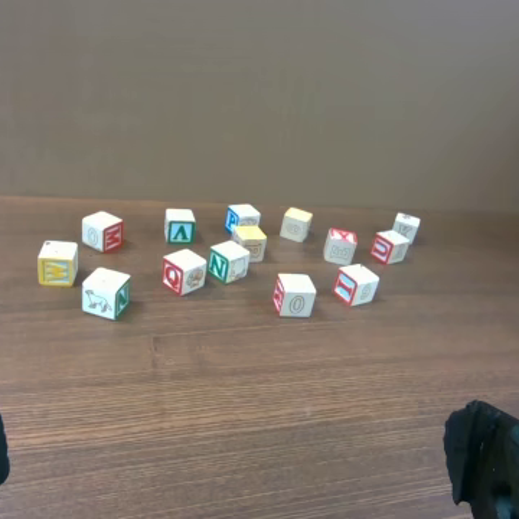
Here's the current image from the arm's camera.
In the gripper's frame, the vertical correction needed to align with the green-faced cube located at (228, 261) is 5 inches down.
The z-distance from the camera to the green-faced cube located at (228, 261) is 18 inches.
